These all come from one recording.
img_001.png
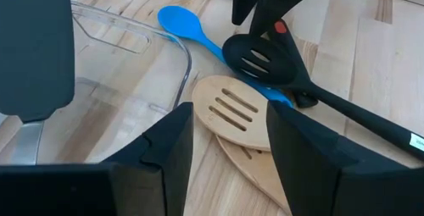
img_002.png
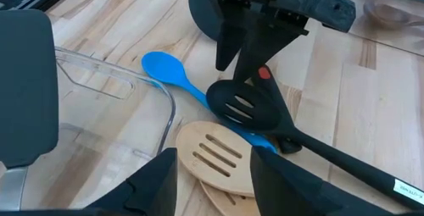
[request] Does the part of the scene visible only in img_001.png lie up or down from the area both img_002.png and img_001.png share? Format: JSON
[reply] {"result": "down"}
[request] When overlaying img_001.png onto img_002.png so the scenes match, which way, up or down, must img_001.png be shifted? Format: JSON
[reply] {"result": "down"}
